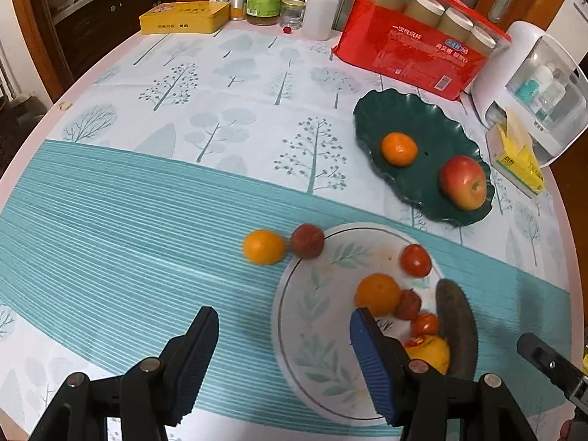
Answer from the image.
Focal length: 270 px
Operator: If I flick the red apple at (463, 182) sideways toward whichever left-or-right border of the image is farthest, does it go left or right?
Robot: Left
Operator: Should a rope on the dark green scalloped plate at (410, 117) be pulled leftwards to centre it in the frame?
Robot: Yes
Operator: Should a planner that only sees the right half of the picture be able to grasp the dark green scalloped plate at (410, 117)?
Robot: Yes
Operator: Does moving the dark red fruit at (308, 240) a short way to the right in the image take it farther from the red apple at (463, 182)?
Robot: No
